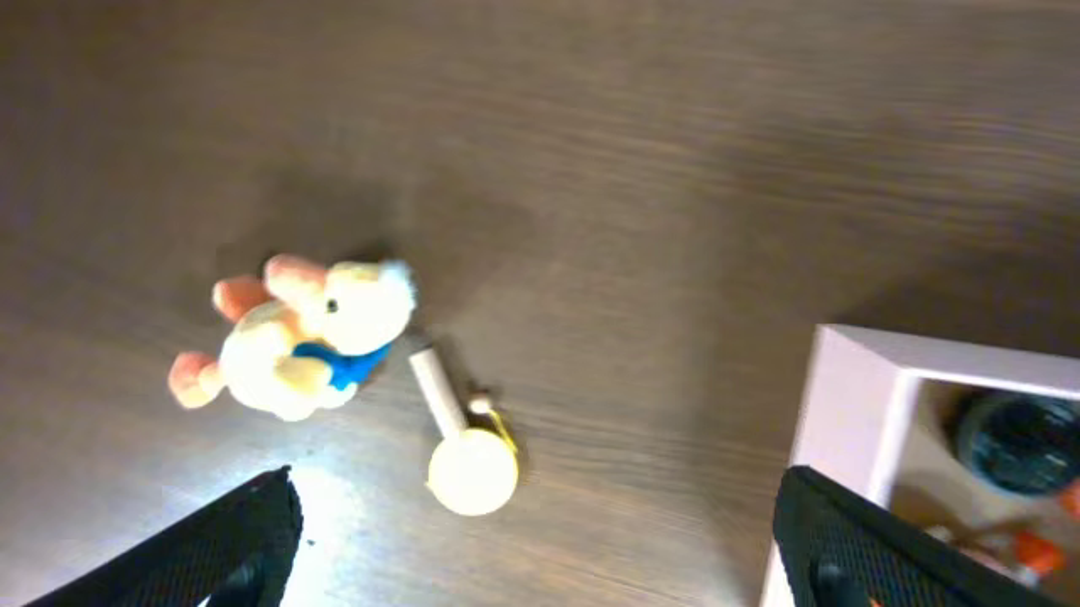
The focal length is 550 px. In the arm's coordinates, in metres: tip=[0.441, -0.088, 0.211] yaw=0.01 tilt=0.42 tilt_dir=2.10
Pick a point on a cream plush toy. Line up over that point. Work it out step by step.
Cream plush toy: at (321, 317)
Where the gripper would land: (625, 330)
Error right in the image ≈ -0.150 m
Error up in the image ≈ 0.008 m
Image right, in the arm's axes = (cos(yaw), sin(yaw)) = (cos(0.01), sin(0.01)) = (1.000, 0.010)
Image up, in the arm's axes = (-sin(yaw), cos(yaw)) = (-0.010, 1.000)
Move = error right × image right + error up × image up = -0.150 × (1.000, 0.010) + 0.008 × (-0.010, 1.000) = (-0.150, 0.007) m
New position = tip + move = (0.441, -0.088) + (-0.150, 0.007) = (0.291, -0.081) m
Length of the move = √((-0.150)² + 0.007²) = 0.150 m
Lined up to begin with (within 0.02 m)? 0.150 ≥ 0.02, so no
